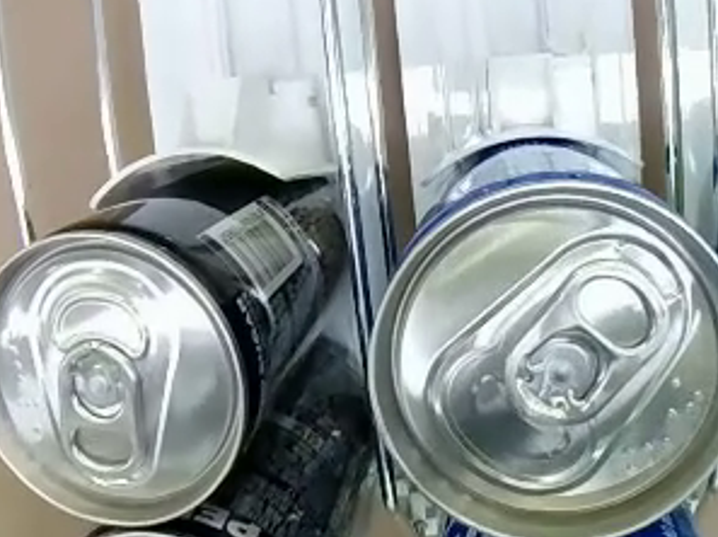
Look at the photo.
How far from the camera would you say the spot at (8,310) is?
Around 14.2cm

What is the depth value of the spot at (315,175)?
Around 23.7cm

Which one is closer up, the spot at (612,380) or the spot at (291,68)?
The spot at (612,380)

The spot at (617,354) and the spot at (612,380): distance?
Around 0.4cm

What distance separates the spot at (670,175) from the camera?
Around 23.0cm

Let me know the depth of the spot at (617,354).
Around 10.8cm

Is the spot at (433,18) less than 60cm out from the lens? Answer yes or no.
Yes

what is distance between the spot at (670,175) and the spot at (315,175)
Around 9.7cm

